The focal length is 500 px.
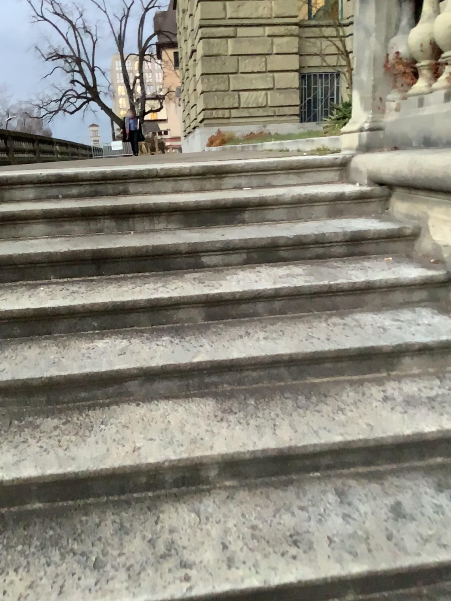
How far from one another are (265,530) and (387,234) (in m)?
1.52

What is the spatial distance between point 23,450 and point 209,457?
55cm

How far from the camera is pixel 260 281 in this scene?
6.70ft

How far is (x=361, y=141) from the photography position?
3.04 m

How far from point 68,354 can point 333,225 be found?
1.28 metres

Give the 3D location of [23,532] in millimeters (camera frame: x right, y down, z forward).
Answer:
(-539, 641, 1332)

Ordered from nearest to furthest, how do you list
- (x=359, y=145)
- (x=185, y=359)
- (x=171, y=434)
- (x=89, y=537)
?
1. (x=89, y=537)
2. (x=171, y=434)
3. (x=185, y=359)
4. (x=359, y=145)

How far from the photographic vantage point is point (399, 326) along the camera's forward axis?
6.09ft

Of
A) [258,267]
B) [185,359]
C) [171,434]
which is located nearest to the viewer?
[171,434]

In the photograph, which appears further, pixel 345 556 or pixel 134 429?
pixel 134 429

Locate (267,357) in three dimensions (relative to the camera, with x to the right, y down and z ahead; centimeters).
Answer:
(15, 22, 172)

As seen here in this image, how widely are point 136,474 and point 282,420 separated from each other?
467 millimetres

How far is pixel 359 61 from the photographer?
304cm

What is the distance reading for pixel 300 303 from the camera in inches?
81.5

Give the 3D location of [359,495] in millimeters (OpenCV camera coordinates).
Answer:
(385, 575, 1417)

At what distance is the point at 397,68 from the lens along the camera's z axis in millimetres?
2717

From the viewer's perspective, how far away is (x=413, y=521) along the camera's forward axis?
1.31 metres

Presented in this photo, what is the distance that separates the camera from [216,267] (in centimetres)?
217

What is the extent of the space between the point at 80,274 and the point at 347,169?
5.22 feet

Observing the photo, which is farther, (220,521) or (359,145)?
(359,145)

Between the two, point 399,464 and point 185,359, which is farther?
point 185,359

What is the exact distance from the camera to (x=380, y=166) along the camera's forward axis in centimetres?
226

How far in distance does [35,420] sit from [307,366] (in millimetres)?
931
